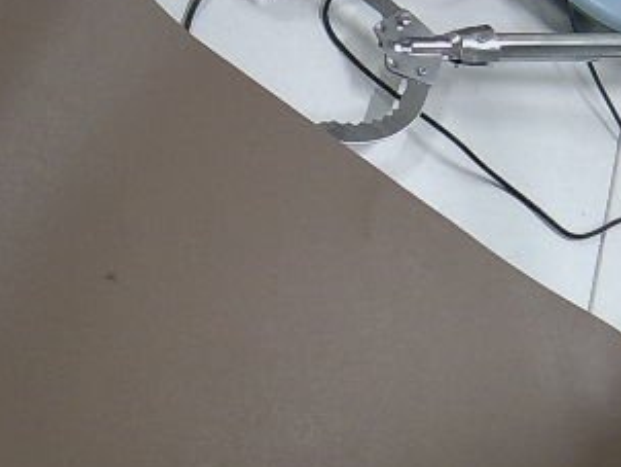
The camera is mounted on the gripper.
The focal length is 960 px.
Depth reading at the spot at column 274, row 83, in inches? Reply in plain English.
21.7 inches or so.
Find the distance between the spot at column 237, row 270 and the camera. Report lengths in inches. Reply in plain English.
13.9 inches from the camera.
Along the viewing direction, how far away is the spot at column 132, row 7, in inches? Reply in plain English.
Maybe 14.9 inches.
